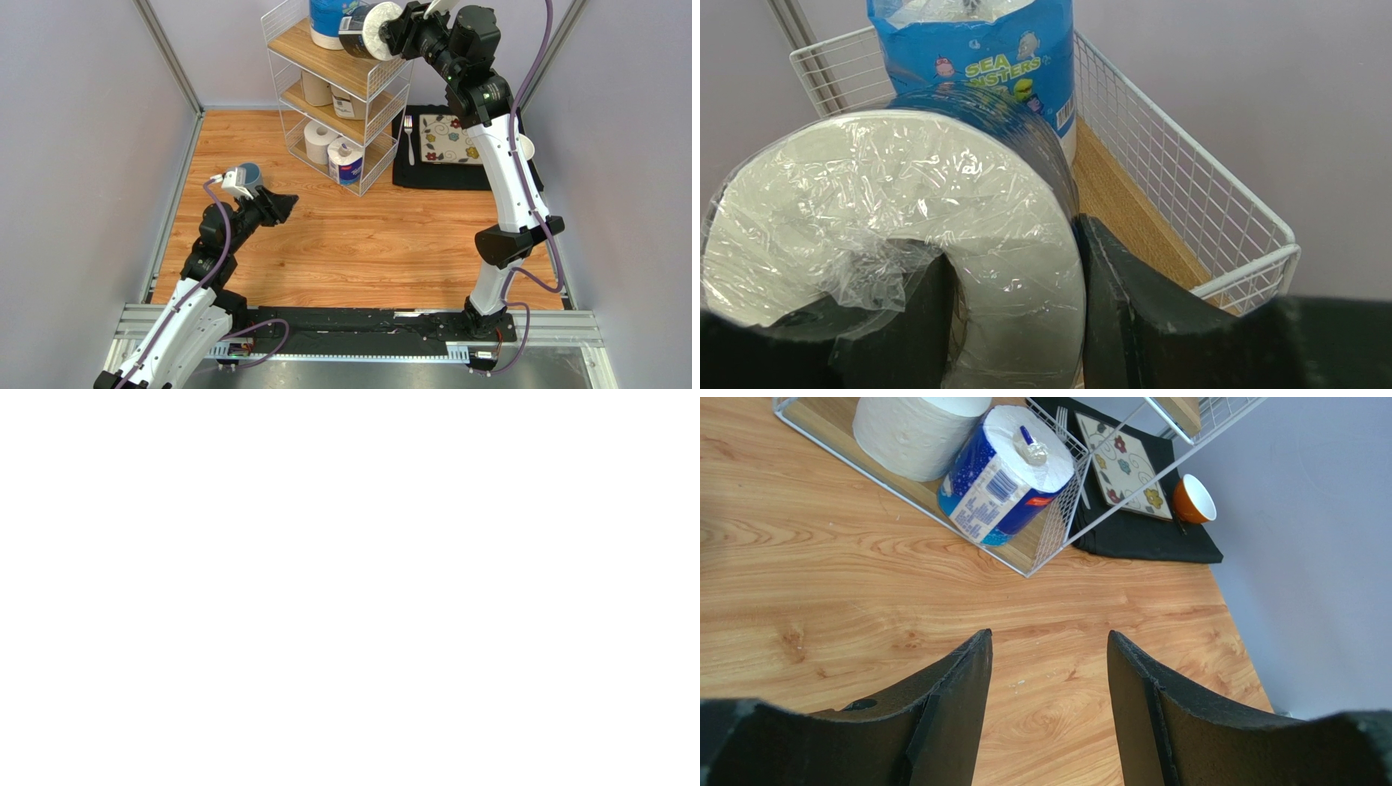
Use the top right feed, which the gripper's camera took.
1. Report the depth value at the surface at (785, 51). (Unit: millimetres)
741
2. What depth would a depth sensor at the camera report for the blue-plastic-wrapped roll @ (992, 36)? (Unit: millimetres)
222
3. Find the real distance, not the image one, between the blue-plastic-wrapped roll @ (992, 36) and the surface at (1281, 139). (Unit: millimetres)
334
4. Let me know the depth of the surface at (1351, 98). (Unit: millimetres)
397
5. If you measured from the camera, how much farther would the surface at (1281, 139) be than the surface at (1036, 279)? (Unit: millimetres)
342
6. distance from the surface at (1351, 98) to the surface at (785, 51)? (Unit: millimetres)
765
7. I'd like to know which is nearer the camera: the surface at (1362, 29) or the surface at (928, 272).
surface at (928, 272)
